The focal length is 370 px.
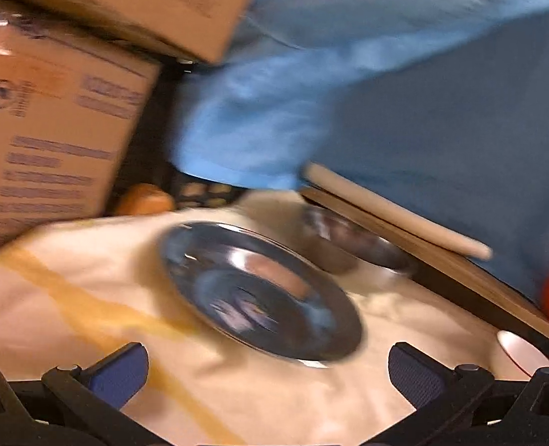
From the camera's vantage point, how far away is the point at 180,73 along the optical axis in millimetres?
268

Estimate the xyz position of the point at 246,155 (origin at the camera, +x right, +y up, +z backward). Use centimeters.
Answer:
(-2.5, 6.3, -34.2)

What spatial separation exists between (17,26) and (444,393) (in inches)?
9.01

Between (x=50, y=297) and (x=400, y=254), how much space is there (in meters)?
0.322

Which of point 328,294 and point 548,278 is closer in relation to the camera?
point 328,294

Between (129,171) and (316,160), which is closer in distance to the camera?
(129,171)

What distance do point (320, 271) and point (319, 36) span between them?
19.3cm

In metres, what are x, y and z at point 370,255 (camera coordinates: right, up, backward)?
(0.099, -0.032, -0.376)

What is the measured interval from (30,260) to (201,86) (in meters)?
0.174

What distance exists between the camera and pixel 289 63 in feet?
0.891

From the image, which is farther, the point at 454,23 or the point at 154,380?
the point at 454,23

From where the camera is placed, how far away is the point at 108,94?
0.694ft

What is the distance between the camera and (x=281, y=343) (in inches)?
9.10

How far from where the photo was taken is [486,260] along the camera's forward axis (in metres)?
0.391

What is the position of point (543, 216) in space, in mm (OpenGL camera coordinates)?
(322, 15, -362)

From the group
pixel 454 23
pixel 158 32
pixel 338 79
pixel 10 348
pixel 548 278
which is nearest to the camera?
pixel 10 348

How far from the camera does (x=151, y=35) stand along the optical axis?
180 millimetres

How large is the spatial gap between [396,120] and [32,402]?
40.3cm

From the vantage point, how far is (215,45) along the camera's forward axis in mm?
222

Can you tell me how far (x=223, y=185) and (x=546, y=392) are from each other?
0.351 m

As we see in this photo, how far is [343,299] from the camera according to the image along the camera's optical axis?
0.966 feet

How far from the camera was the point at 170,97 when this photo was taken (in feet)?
0.897

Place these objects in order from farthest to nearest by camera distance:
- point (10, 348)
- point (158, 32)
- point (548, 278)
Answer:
point (548, 278) → point (158, 32) → point (10, 348)
